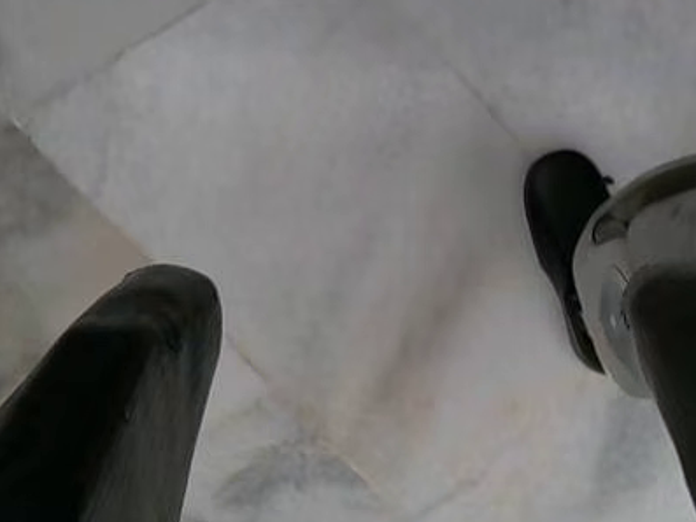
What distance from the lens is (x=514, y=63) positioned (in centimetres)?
57.5

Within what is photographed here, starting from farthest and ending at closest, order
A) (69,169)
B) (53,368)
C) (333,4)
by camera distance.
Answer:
(69,169) → (333,4) → (53,368)

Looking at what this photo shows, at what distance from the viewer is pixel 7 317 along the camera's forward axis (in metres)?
0.693

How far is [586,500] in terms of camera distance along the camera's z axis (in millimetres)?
644

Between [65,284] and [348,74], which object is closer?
[348,74]

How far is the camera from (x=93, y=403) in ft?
0.218

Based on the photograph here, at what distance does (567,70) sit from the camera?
1.869 feet

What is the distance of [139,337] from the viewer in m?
0.077

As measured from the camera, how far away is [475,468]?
2.145ft

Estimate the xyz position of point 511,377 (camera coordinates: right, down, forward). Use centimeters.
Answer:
(14.7, 10.5, 63.1)

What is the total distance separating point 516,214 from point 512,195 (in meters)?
0.017

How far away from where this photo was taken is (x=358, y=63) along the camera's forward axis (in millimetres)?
593

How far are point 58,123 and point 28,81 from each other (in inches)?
1.74

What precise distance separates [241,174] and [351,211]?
102mm

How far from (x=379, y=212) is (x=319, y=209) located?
52 millimetres

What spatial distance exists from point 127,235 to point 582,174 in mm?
404

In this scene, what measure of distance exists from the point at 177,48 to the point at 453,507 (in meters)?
0.483

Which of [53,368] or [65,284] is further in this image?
[65,284]

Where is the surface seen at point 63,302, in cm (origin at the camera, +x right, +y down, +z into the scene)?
(-26.5, 3.9, 68.0)

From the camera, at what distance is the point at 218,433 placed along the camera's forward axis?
686 mm

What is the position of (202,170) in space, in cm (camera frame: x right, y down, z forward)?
(-12.7, -7.9, 63.2)

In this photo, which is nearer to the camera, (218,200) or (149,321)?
(149,321)

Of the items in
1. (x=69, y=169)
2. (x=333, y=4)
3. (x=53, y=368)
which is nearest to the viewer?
(x=53, y=368)
